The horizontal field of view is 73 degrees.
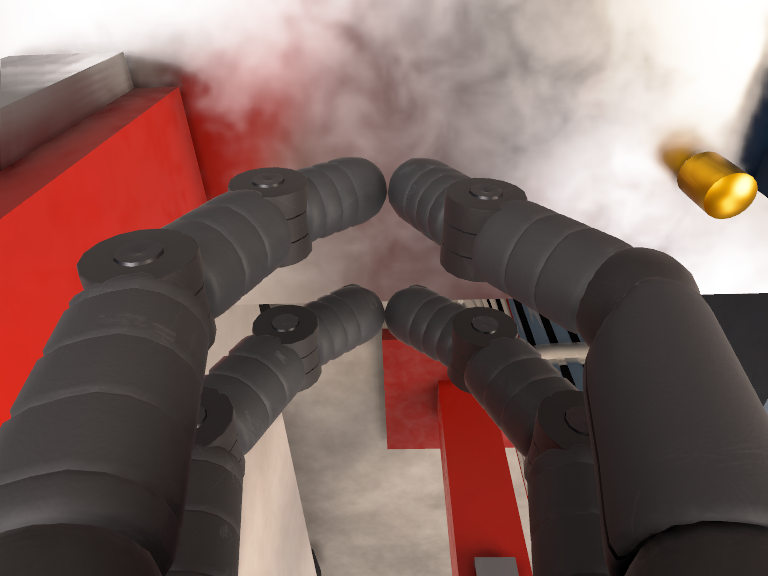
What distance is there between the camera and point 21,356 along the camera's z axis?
0.859ft

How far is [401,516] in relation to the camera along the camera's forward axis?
7.884 feet

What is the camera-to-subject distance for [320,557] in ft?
8.580

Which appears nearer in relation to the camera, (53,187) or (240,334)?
(53,187)

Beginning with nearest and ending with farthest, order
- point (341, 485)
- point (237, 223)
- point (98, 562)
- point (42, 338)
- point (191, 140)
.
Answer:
point (98, 562) < point (237, 223) < point (42, 338) < point (191, 140) < point (341, 485)

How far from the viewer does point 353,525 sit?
8.036ft

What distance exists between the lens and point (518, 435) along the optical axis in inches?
4.26

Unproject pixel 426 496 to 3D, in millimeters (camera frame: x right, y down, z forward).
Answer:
(189, 927, 2313)

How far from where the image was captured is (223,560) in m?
0.082

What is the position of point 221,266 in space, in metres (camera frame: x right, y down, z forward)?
(-0.027, -0.004, 0.087)

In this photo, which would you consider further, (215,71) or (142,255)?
(215,71)

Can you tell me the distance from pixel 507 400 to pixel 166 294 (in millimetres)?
73

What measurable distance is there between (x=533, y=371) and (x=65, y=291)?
283 millimetres

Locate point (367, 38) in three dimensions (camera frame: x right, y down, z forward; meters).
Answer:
(-0.014, -0.209, 0.436)

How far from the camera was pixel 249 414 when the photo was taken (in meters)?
0.107

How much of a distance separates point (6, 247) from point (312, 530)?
2.520 m

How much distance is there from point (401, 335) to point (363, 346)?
169.1 cm

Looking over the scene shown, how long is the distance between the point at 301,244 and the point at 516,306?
0.931 meters

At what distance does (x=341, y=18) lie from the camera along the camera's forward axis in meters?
0.428

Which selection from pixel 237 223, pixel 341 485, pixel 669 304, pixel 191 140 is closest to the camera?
pixel 669 304

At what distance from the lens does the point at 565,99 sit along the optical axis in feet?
1.517

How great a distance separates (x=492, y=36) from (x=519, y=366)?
0.397 meters

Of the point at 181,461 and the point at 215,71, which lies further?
the point at 215,71
